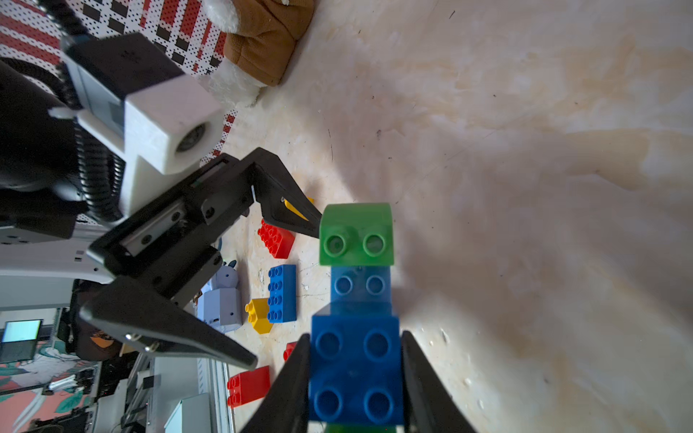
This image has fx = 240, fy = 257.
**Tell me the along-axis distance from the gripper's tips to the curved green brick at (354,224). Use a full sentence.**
The approach depth from the fingertips to the curved green brick at (354,224) is about 0.030 m.

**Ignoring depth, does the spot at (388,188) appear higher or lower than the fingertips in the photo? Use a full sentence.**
In the photo, the spot at (388,188) appears higher than the fingertips.

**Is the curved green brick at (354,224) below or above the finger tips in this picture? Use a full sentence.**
The curved green brick at (354,224) appears above the finger tips in the picture.

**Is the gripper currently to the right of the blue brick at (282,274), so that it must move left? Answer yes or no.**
Yes

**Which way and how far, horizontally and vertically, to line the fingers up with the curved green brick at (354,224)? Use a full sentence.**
The gripper is lined up with the curved green brick at (354,224) once it moves 0.002 m right and 0.036 m up.

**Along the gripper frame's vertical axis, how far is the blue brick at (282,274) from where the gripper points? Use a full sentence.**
For the arm to point straight at the blue brick at (282,274), its up/down shift in the gripper's frame is 0.111 m down.

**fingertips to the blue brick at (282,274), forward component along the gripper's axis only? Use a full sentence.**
Counting only the direction the gripper points, the blue brick at (282,274) is ahead of the jaw tips by 0.175 m.

